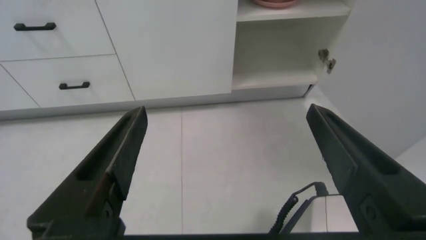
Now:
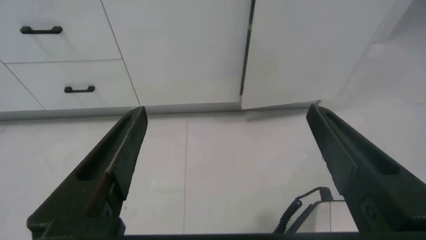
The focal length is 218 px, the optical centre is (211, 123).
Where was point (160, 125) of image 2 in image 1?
[155, 119]
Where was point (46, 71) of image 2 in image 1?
[40, 68]
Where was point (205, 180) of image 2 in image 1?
[201, 170]
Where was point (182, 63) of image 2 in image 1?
[175, 56]
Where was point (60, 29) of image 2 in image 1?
[54, 25]
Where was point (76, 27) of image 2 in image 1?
[69, 23]
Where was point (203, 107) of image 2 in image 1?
[197, 100]
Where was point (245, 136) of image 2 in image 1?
[239, 127]
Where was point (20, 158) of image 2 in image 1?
[18, 156]
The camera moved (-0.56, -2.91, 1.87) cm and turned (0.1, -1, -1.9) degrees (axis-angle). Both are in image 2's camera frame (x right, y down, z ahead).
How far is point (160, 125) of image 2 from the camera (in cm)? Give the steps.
Match in image 1: (155, 119)
Lens distortion: small
Without the rotation = (155, 119) rotated by (-0.1, 1, 1.9) degrees = (159, 118)
Shift in y = 118 - 125 = -7 px, too small to triangulate
Estimated depth: about 91.3 cm
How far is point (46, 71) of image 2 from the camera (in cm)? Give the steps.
Match in image 1: (40, 68)
Lens distortion: small
Without the rotation = (40, 68) rotated by (-0.1, 1, 1.9) degrees = (48, 64)
Shift in y = 64 - 71 = -7 px, too small to triangulate
Estimated depth: about 69.6 cm
